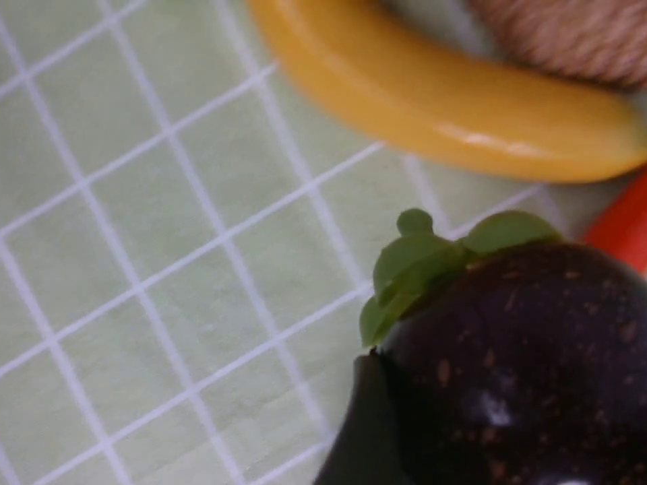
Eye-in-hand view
[request] How far apart are the spot at pixel (475, 87) and the spot at pixel (511, 429) in real space, point to point?
[reply] about 0.151 meters
[request] Looking at this photo, what's the depth of the spot at pixel (637, 238)?
[reply] about 0.229 meters
[request] For this image, determine the depth of the spot at pixel (95, 335).
[reply] about 0.253 meters
[request] I'd like to know the distance between the spot at pixel (34, 155) and the spot at pixel (95, 335).
[reply] about 0.078 meters
[request] Depth reading at the spot at pixel (52, 82)?
[reply] about 0.248 meters
[request] Which is closer to the camera if you compare the spot at pixel (511, 429) and the spot at pixel (475, 87)?
[reply] the spot at pixel (511, 429)
[request] Camera-to-spot at pixel (628, 458) range?
[reply] about 0.091 meters
